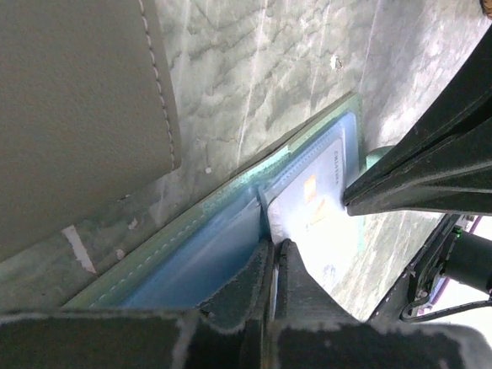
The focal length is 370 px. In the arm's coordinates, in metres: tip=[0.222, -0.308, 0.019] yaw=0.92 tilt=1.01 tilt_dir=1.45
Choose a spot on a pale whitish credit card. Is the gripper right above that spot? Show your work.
Pale whitish credit card: at (310, 219)
Where the gripper would land: (263, 240)
Gap right in the image ≈ 0.021 m
Gap up in the image ≈ 0.004 m
Image right, in the arm's axes = (cos(yaw), sin(yaw)) = (cos(0.92), sin(0.92)) = (0.606, 0.796)
Image up, in the arm's axes = (-sin(yaw), cos(yaw)) = (-0.796, 0.606)
Move = gap right × image right + gap up × image up = 0.021 × (0.606, 0.796) + 0.004 × (-0.796, 0.606) = (0.010, 0.019) m
New position = tip + move = (0.222, -0.308) + (0.010, 0.019) = (0.232, -0.289) m
Distance to move = √(0.010² + 0.019²) = 0.021 m
Lined up (within 0.02 m)? 0.021 ≥ 0.02, so no
